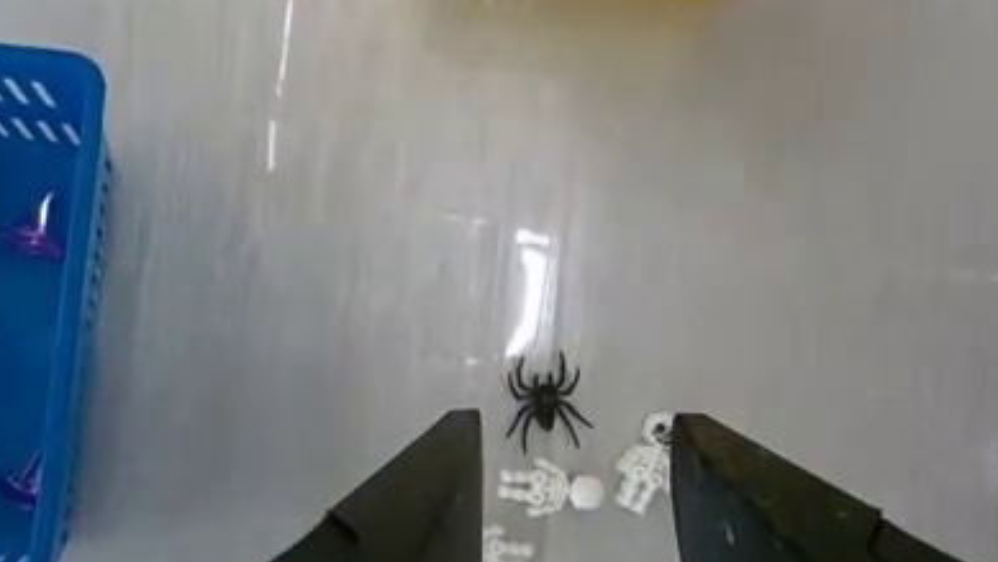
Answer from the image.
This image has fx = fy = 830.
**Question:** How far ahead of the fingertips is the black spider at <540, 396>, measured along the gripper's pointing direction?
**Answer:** around 0.161 m

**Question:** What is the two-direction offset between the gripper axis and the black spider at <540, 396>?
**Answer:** 0.001 m to the right / 0.072 m down

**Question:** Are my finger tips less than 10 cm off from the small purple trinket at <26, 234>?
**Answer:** no

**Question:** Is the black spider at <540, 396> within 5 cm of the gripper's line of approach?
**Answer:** no

